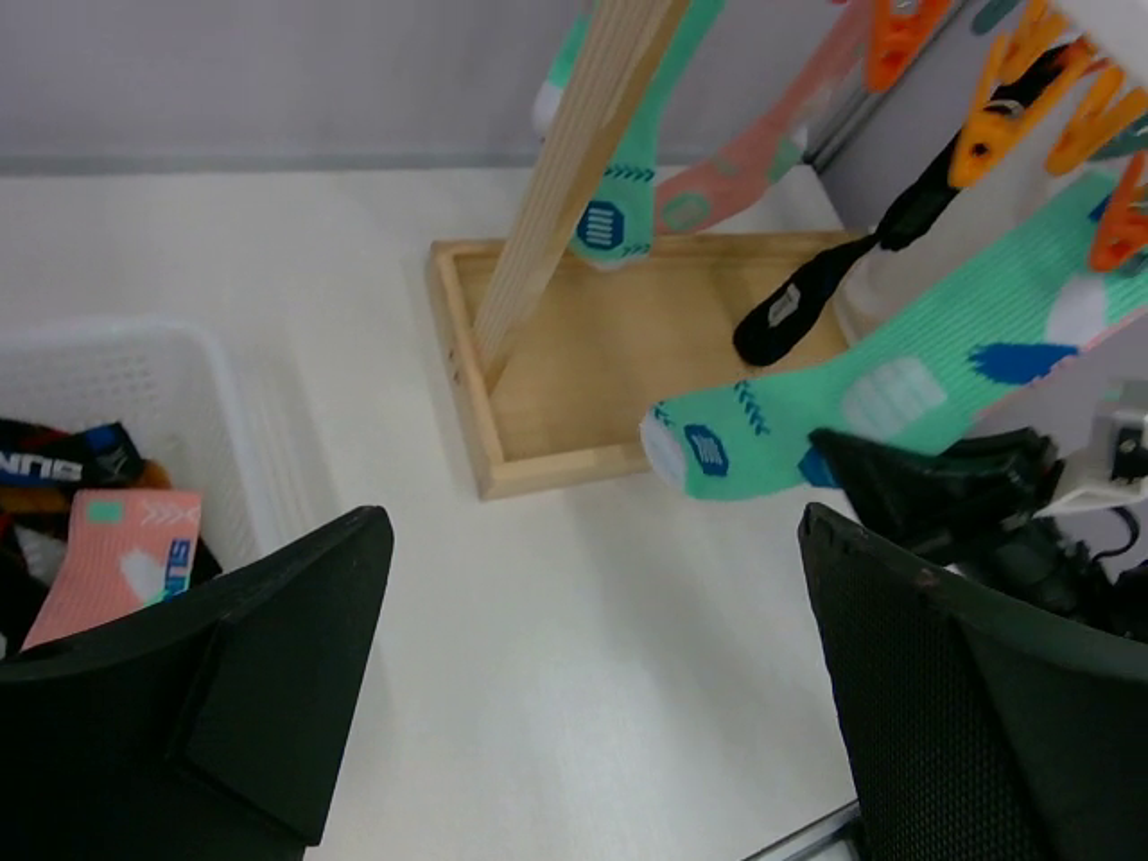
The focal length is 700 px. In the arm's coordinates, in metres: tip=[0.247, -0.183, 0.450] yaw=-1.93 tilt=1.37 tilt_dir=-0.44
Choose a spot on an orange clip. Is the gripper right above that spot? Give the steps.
Orange clip: pixel (899, 34)
Spot straight below the gripper: (391, 720)
Offset right in the picture ≈ 0.134 m
Offset up in the picture ≈ 0.227 m
Picture right, in the arm's axes = (cos(yaw), sin(yaw)) = (cos(-1.93), sin(-1.93)) = (-0.352, -0.936)
Picture up, in the arm's axes = (-sin(yaw), cos(yaw)) = (0.936, -0.352)
Move = offset right × picture right + offset up × picture up = 0.134 × (-0.352, -0.936) + 0.227 × (0.936, -0.352) = (0.165, -0.205) m
Target = tip + move = (0.247, -0.183) + (0.165, -0.205) = (0.412, -0.388) m
Distance to move = √(0.165² + (-0.205)²) = 0.263 m
Lined up (within 0.02 m)? 0.263 ≥ 0.02, so no
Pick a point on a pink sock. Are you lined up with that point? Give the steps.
Pink sock: pixel (130, 556)
Spot straight below the gripper: (391, 720)
Offset right in the picture ≈ -0.188 m
Offset up in the picture ≈ 0.092 m
Picture right, in the arm's axes = (cos(yaw), sin(yaw)) = (cos(-1.93), sin(-1.93)) = (-0.352, -0.936)
Picture up, in the arm's axes = (-sin(yaw), cos(yaw)) = (0.936, -0.352)
Move = offset right × picture right + offset up × picture up = -0.188 × (-0.352, -0.936) + 0.092 × (0.936, -0.352) = (0.152, 0.144) m
Target = tip + move = (0.247, -0.183) + (0.152, 0.144) = (0.399, -0.039) m
Distance to move = √(0.152² + 0.144²) = 0.209 m
Lined up (within 0.02 m)? 0.209 ≥ 0.02, so no
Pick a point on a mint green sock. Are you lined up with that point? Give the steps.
Mint green sock: pixel (1023, 305)
Spot straight below the gripper: (391, 720)
Offset right in the picture ≈ 0.280 m
Offset up in the picture ≈ 0.187 m
Picture right, in the arm's axes = (cos(yaw), sin(yaw)) = (cos(-1.93), sin(-1.93)) = (-0.352, -0.936)
Picture up, in the arm's axes = (-sin(yaw), cos(yaw)) = (0.936, -0.352)
Move = offset right × picture right + offset up × picture up = 0.280 × (-0.352, -0.936) + 0.187 × (0.936, -0.352) = (0.076, -0.328) m
Target = tip + move = (0.247, -0.183) + (0.076, -0.328) = (0.323, -0.511) m
Distance to move = √(0.076² + (-0.328)²) = 0.337 m
Lined up (within 0.02 m)? 0.337 ≥ 0.02, so no
